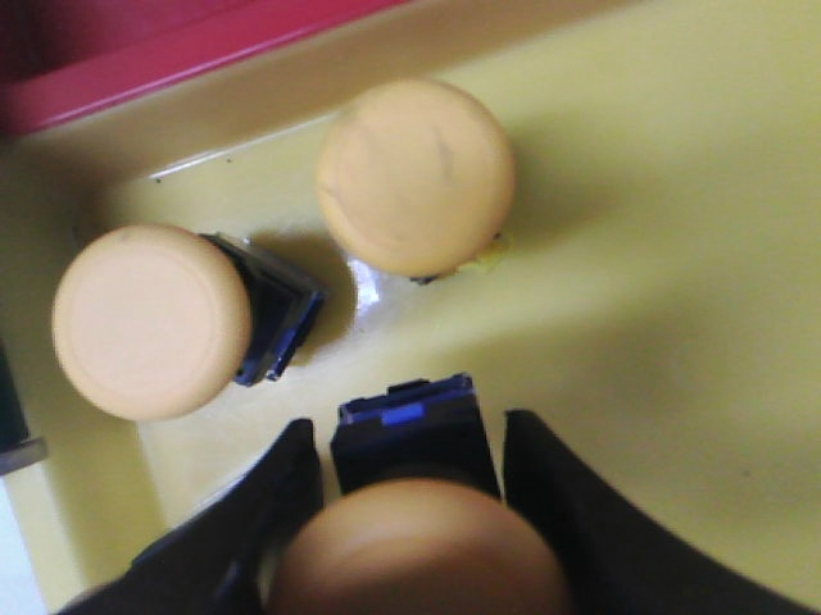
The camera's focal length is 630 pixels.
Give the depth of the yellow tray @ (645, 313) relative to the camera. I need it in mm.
189 millimetres.
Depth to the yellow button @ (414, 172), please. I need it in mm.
120 millimetres.
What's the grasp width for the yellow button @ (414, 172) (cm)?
3.8 centimetres.
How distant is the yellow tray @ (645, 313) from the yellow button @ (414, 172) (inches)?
4.0 inches.
